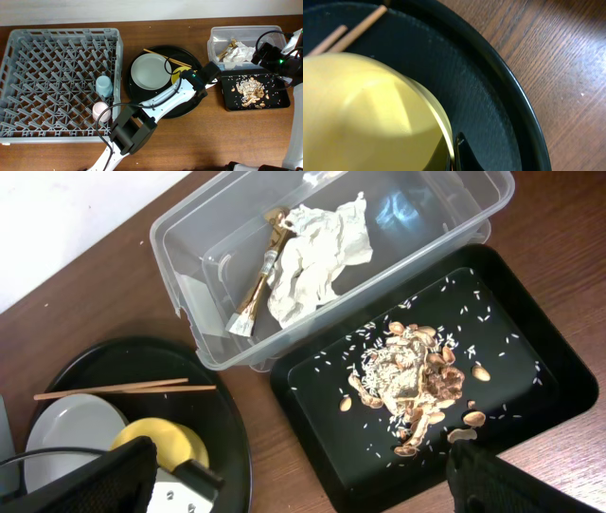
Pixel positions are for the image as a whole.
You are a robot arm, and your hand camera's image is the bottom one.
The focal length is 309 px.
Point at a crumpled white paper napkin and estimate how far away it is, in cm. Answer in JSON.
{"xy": [317, 256], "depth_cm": 35.2}
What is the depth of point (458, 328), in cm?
33.9
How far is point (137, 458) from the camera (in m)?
0.084
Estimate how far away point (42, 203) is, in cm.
40.0
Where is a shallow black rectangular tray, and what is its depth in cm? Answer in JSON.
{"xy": [530, 352], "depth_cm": 31.9}
